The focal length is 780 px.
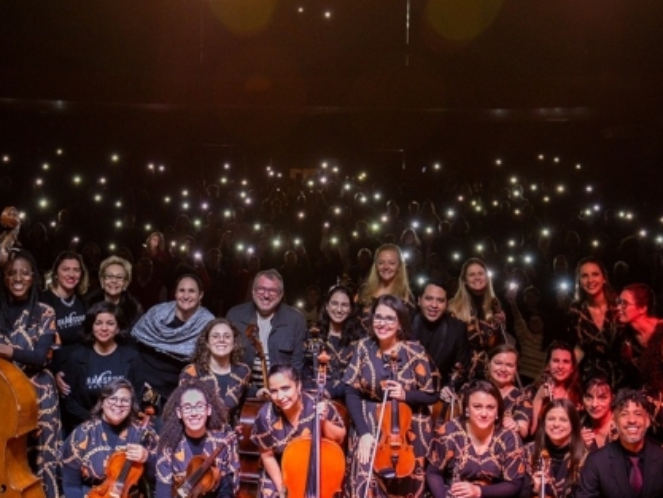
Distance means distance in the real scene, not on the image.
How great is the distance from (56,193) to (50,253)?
410 centimetres

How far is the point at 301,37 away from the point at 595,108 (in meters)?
4.58

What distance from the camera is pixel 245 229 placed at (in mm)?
9581

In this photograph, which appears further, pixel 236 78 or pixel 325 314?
pixel 236 78

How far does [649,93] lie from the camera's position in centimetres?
1113

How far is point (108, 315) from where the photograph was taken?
4.28m

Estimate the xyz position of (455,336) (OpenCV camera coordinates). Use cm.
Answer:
(78, 55, 485)

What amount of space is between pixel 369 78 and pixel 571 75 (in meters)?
3.06

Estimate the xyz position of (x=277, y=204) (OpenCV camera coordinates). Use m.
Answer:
(-0.88, -0.72, 12.69)

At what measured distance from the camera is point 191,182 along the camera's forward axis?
560 inches

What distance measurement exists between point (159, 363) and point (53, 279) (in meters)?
0.97

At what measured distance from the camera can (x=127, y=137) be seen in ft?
46.2

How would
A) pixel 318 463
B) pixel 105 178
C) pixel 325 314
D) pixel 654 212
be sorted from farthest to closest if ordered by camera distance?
pixel 105 178 > pixel 654 212 > pixel 325 314 > pixel 318 463

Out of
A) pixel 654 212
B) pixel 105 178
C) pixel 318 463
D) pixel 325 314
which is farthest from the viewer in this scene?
pixel 105 178

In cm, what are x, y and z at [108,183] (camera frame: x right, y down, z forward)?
(-369, -107, 1295)

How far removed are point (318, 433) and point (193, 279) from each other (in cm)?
150

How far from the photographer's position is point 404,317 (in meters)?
4.41

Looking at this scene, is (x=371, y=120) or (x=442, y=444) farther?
(x=371, y=120)

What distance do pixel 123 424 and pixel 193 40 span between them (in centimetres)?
911

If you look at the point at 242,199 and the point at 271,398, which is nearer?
the point at 271,398

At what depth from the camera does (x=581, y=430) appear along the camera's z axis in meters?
4.03

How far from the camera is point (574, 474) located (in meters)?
3.94

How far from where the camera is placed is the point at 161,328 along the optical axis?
474 centimetres
